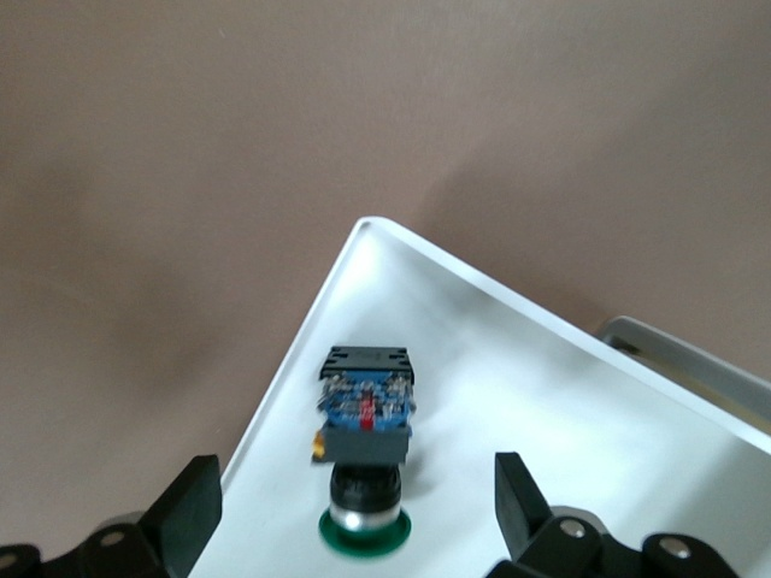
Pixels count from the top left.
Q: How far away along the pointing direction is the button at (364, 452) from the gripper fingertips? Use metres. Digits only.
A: 0.022
